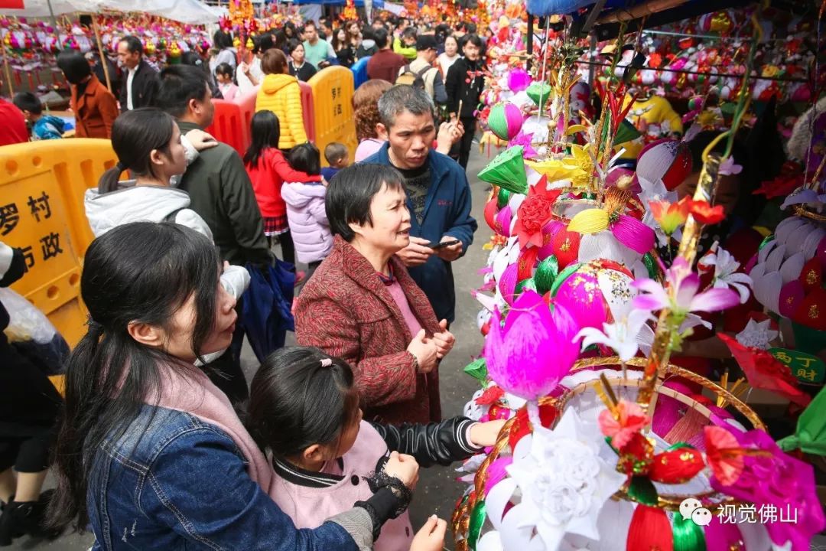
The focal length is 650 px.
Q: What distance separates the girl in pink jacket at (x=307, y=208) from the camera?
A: 3.07 meters
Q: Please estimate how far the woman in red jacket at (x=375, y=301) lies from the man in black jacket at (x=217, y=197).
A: 0.87 meters
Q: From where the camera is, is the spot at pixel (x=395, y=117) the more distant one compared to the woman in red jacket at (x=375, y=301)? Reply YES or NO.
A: YES
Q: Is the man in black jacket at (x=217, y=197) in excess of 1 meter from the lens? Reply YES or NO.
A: YES
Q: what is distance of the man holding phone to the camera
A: 2.09 meters
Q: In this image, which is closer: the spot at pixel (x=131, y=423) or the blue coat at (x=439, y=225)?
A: the spot at pixel (x=131, y=423)
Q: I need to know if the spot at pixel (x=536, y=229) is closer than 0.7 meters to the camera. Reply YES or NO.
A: NO
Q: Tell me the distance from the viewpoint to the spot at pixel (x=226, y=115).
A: 3.75 meters
